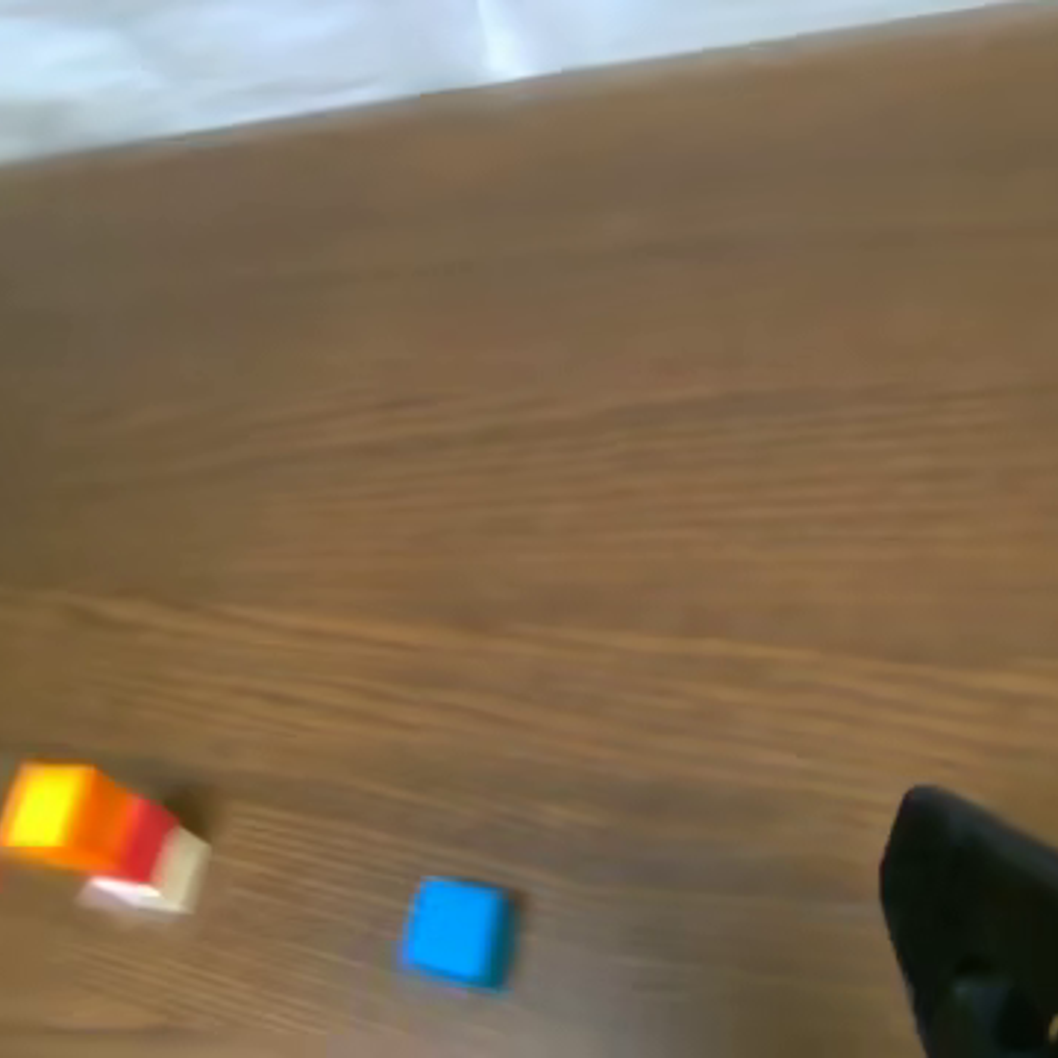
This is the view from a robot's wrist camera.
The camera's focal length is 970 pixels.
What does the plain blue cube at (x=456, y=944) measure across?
~3.0 centimeters.
